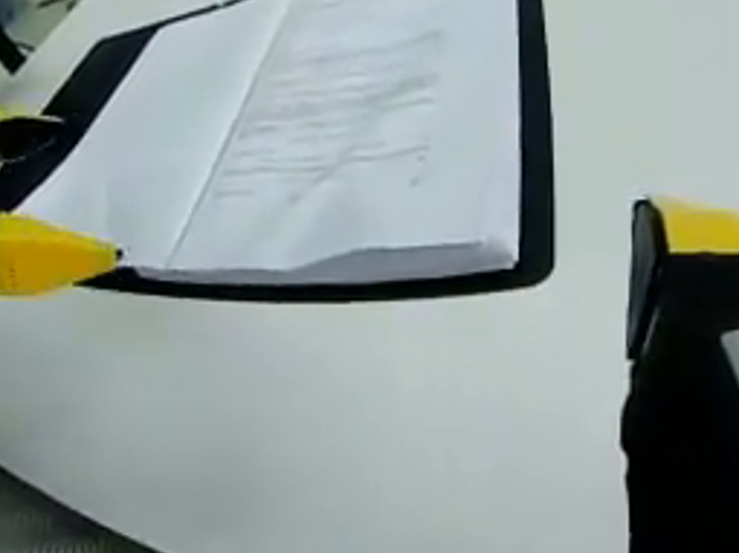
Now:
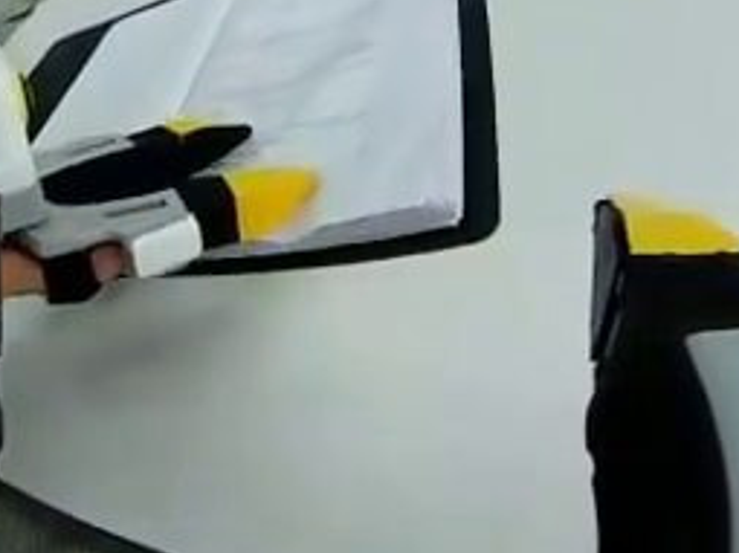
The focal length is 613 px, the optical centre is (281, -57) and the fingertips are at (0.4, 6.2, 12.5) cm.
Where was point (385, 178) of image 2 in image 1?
[438, 212]
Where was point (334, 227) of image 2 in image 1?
[386, 259]
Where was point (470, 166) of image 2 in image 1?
[527, 206]
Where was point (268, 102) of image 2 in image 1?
[320, 122]
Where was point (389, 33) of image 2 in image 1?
[448, 62]
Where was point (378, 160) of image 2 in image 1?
[432, 193]
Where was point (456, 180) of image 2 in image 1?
[512, 221]
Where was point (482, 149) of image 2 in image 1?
[539, 187]
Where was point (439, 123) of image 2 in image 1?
[495, 158]
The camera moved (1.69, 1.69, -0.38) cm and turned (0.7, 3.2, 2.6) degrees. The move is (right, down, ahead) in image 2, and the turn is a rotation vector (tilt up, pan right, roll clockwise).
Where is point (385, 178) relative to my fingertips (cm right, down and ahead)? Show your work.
In image 1: (438, 212)
Lens distortion: too large to triangulate
Depth by eye ~ 24.9 cm
Right of the camera ~ 4.5 cm
Down from the camera ~ 10.2 cm
From the fingertips = (right, down, depth) - fingertips = (4.5, 10.2, 24.9) - (0.4, 6.2, 12.5) = (4.1, 4.0, 12.4) cm
If I closed now, would that point be between the fingertips? no
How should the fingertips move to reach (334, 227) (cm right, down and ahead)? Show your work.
In image 1: (386, 259)
Lens distortion: too large to triangulate
Depth by eye ~ 24.3 cm
Right of the camera ~ 2.3 cm
Down from the camera ~ 12.2 cm
From the fingertips = (right, down, depth) - fingertips = (2.3, 12.2, 24.3) - (0.4, 6.2, 12.5) = (1.9, 6.0, 11.8) cm
If I closed now, would that point be between the fingertips? no
